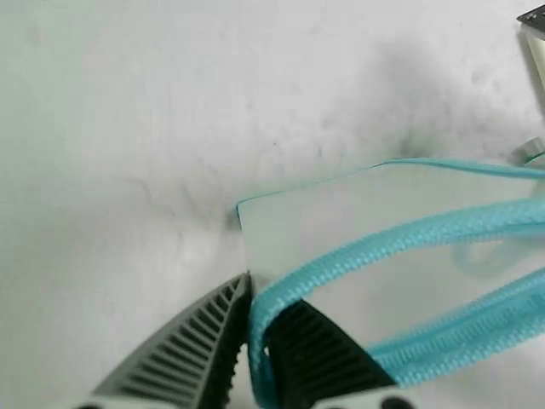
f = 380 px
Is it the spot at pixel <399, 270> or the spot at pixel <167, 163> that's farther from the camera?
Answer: Comparing the spot at pixel <167, 163> and the spot at pixel <399, 270>, the more distant object is the spot at pixel <167, 163>.
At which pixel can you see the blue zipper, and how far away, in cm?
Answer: <384, 243>, 10.2cm
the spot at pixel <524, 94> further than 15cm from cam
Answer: Yes
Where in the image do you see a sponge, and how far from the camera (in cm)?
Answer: This image doesn't seem to have a sponge in it.
